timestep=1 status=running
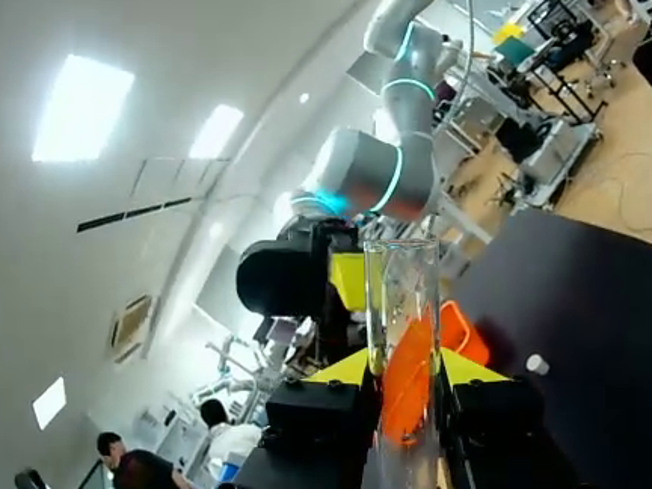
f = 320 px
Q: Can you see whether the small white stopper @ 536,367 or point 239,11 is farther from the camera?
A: point 239,11
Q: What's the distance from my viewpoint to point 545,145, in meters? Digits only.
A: 1.65
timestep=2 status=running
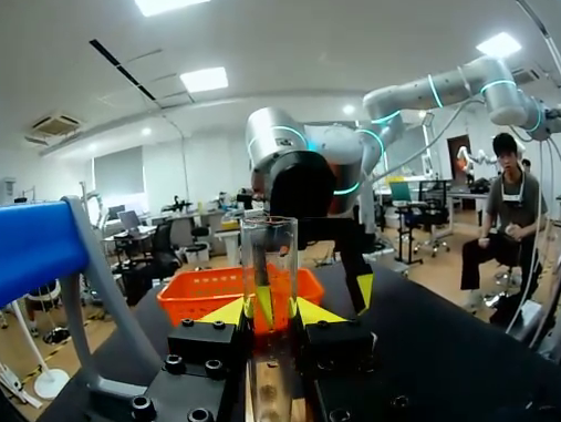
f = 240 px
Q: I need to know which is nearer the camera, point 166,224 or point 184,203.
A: point 166,224
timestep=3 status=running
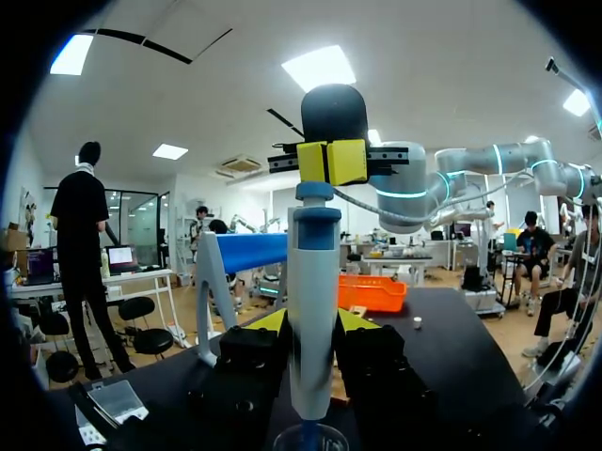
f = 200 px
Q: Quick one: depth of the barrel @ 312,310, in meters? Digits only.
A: 0.09
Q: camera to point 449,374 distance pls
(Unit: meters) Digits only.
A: 0.23
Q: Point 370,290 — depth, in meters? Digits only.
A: 0.61
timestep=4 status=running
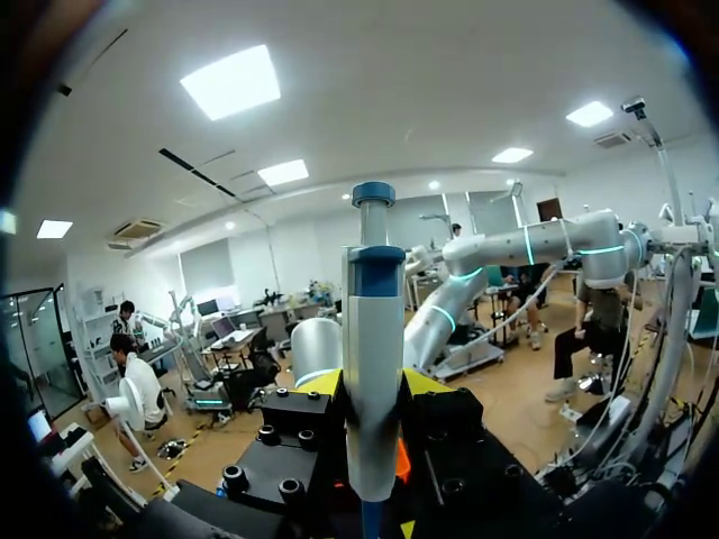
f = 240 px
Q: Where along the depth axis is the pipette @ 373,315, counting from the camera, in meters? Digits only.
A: 0.08
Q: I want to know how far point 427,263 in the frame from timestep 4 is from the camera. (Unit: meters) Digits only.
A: 1.75
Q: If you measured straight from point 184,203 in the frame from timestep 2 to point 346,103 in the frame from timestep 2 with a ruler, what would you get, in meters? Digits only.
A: 3.72
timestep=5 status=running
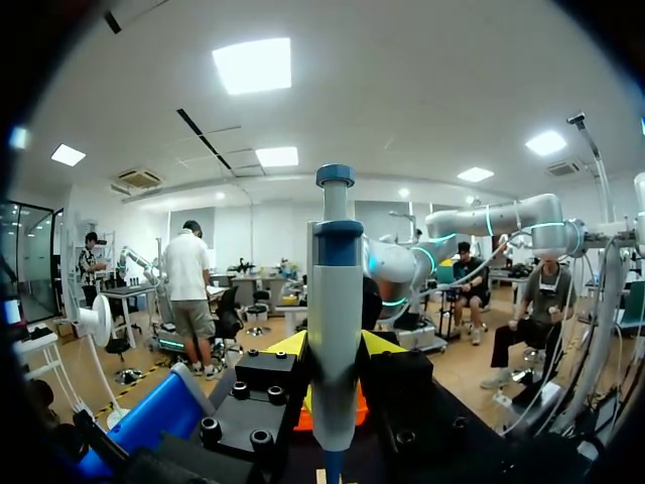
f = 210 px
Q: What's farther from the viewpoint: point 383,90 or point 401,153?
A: point 401,153
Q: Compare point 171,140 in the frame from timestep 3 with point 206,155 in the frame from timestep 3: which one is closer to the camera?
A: point 171,140 in the frame from timestep 3
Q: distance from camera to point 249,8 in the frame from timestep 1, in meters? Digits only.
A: 1.96
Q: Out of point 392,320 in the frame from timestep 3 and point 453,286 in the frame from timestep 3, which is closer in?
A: point 392,320 in the frame from timestep 3
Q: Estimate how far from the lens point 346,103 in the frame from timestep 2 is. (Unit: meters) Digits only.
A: 4.13
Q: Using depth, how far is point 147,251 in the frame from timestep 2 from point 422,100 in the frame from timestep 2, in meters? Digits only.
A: 3.08
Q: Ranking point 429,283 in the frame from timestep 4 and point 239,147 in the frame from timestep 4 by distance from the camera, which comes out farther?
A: point 429,283 in the frame from timestep 4
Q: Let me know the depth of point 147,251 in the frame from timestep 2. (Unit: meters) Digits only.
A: 2.62
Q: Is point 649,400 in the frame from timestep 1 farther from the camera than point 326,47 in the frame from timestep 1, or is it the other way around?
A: point 326,47 in the frame from timestep 1
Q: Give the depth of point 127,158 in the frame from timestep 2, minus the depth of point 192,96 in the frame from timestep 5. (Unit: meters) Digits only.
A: 3.56
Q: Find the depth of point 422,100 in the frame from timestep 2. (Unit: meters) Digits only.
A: 0.53
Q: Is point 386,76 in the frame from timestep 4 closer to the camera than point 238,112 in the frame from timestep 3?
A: yes
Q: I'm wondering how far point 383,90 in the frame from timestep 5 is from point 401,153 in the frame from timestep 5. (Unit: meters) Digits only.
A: 1.55
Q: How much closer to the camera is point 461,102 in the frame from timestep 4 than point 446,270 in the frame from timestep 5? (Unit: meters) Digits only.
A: 0.70
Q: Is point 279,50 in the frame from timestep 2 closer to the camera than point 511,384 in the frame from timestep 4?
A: no
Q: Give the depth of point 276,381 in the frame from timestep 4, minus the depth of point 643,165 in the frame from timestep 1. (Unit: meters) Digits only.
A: 1.69
